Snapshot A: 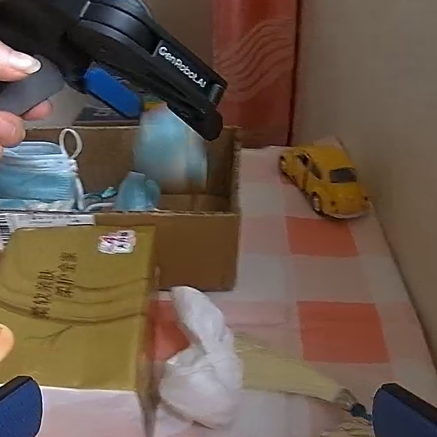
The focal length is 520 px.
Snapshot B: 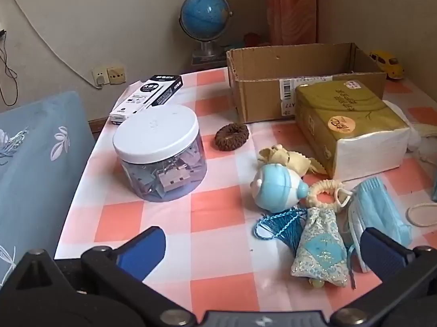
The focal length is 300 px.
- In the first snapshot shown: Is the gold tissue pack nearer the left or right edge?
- Left
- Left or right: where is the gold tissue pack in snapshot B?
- Right
